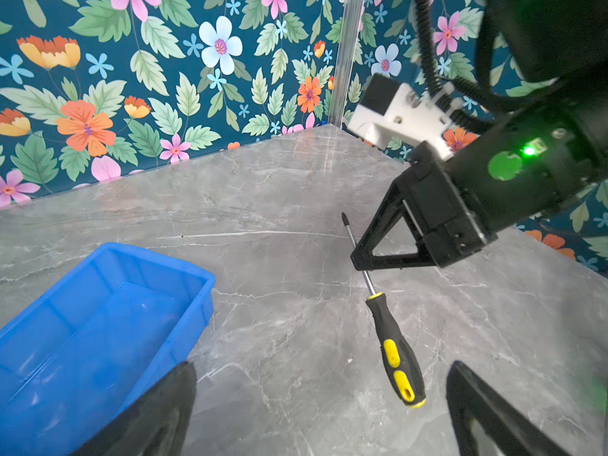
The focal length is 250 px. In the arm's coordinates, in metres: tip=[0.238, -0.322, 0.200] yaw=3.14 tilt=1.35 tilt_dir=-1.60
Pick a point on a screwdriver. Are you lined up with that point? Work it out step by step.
Screwdriver: at (399, 358)
Where the gripper would land, going straight down: below the image
Error right in the image ~ 0.072 m
Error up in the image ~ 0.051 m
Image right, in the arm's axes = (cos(yaw), sin(yaw)) = (cos(3.14), sin(3.14)) = (-1.000, 0.002)
Image up, in the arm's axes = (-sin(yaw), cos(yaw)) = (-0.002, -1.000)
Move = error right * image right + error up * image up = 0.072 * (-1.000, 0.002) + 0.051 * (-0.002, -1.000) = (-0.072, -0.051) m
Goal = tip + move = (0.238, -0.322) + (-0.072, -0.051) = (0.166, -0.373) m
Length of the move = sqrt((-0.072)**2 + (-0.051)**2) = 0.088 m
Lined up (within 0.02 m)? 0.088 >= 0.02, so no
